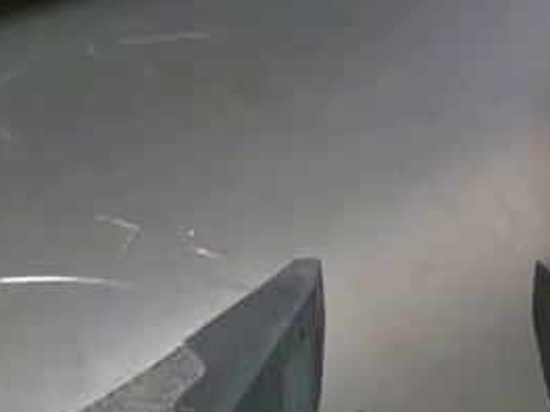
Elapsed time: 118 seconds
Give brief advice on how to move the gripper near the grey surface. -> Move gently to avoid scratching it.
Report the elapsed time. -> The elapsed time is 118 seconds.
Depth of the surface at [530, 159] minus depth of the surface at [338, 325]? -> about 4.7 centimeters
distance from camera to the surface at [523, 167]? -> about 31.3 centimeters
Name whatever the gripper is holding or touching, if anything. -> Nothing visible
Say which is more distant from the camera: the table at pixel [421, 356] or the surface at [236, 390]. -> the table at pixel [421, 356]
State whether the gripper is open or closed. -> The gripper is open.
